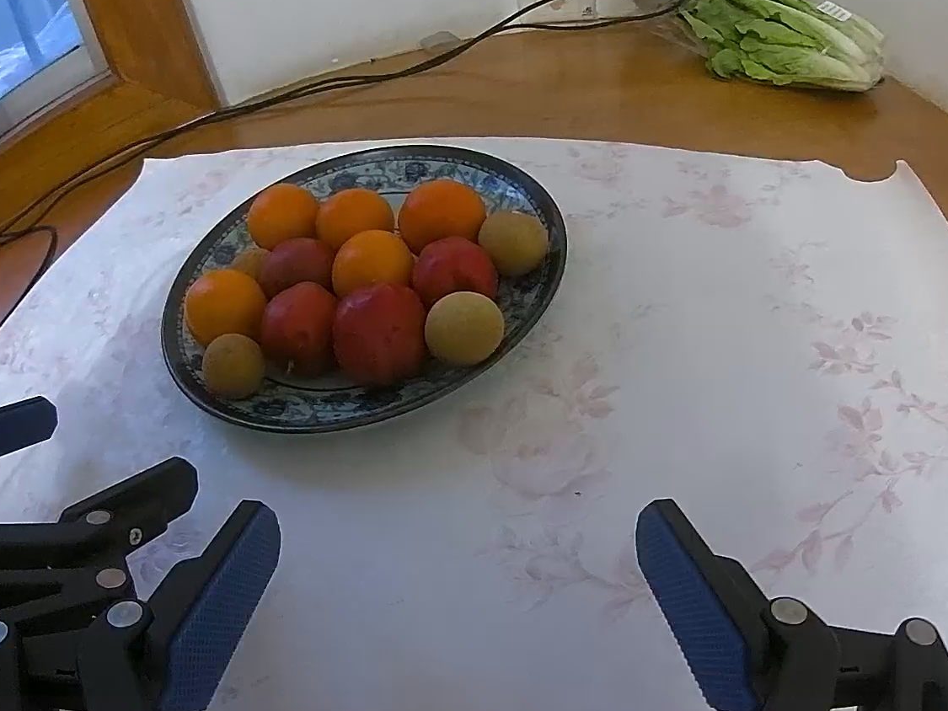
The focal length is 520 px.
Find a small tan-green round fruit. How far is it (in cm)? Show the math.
Location: (466, 326)
Edges: (425, 328), (504, 328)
Apparent span = 504 - 425 = 79 px
Actual span ≈ 2.5 cm
Distance from the camera = focal length * actual span / apparent span = 520 * 2.5 / 79 = 16.5 cm
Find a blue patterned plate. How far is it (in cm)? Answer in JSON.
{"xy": [288, 405], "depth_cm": 17.4}
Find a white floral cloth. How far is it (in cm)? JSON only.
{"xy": [457, 698], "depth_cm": 11.7}
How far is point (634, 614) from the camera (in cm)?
12.4
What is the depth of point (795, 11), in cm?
31.0
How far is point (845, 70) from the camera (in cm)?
29.4
